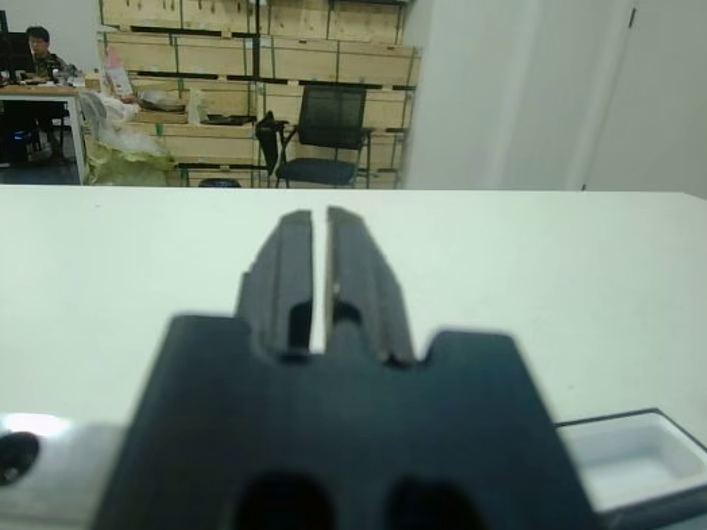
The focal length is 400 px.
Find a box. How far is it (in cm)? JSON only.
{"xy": [645, 494], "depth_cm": 16.9}
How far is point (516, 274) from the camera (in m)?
0.416
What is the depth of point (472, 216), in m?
0.596
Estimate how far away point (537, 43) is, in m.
2.044
